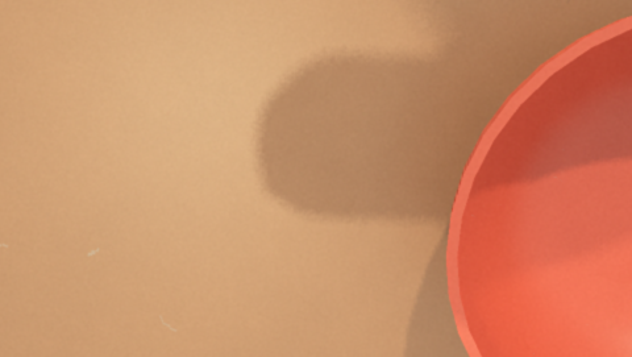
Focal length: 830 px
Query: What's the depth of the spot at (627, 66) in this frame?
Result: 9.5 inches
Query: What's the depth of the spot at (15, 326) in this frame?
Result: 11.2 inches
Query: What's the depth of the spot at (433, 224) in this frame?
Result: 10.6 inches
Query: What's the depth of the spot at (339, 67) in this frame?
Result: 10.1 inches
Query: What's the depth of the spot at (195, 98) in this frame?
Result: 10.3 inches
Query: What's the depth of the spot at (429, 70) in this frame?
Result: 10.1 inches
